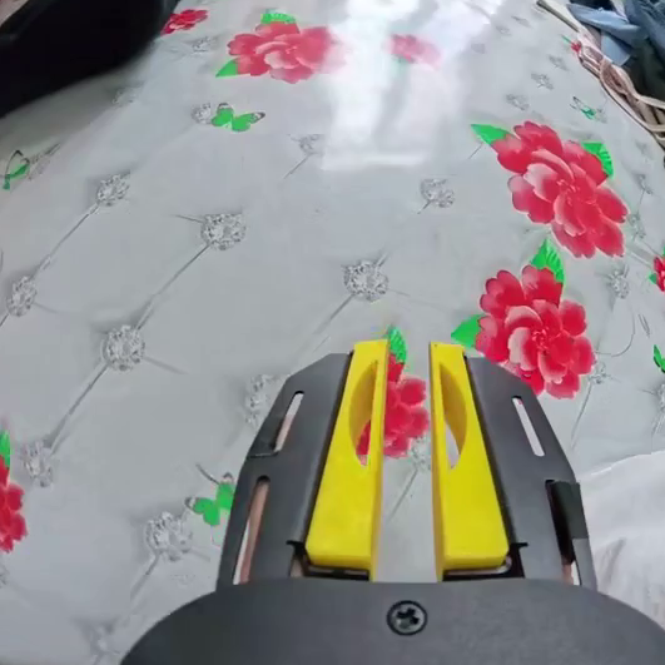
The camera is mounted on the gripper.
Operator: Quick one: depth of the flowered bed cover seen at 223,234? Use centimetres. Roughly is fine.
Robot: 26 cm
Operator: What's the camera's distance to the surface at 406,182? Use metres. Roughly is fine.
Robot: 0.30 m
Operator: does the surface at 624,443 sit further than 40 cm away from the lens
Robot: No
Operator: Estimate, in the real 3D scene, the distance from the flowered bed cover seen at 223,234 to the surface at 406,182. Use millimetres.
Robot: 163 mm
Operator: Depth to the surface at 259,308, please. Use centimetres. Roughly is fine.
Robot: 25 cm
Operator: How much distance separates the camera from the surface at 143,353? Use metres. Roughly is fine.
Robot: 0.24 m
